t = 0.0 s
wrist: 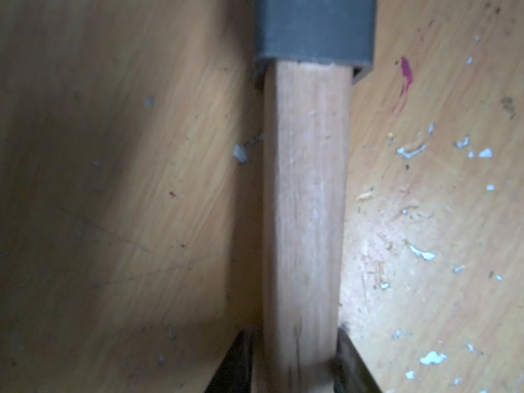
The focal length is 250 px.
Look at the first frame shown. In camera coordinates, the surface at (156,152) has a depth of 9 centimeters.
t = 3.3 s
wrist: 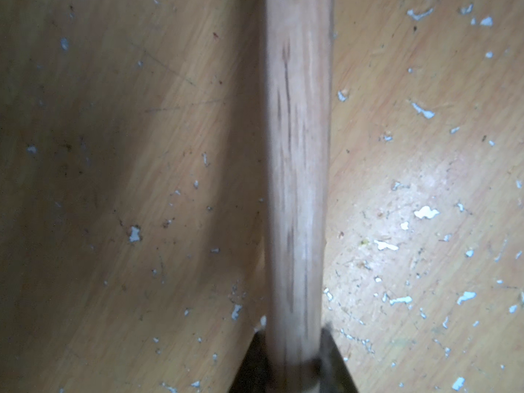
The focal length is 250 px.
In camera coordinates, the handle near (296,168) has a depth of 8 centimeters.
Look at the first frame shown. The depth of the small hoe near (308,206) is 7 centimeters.
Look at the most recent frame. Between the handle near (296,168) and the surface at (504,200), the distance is 11 centimeters.
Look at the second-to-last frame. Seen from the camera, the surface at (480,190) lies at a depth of 9 centimeters.
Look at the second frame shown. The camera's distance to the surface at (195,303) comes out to 13 centimeters.
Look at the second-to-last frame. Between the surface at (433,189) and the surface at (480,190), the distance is 2 centimeters.
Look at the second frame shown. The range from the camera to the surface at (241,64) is 11 centimeters.
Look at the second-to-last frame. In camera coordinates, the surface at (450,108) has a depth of 9 centimeters.
